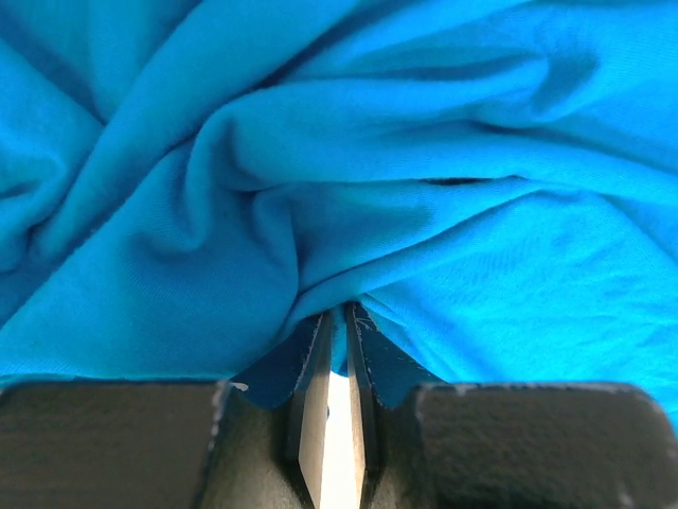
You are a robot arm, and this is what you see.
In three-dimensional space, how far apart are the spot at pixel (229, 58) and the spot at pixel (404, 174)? ~0.054 m
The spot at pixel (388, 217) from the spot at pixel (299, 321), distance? ~0.041 m
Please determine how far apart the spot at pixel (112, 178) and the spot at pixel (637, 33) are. ~0.143 m
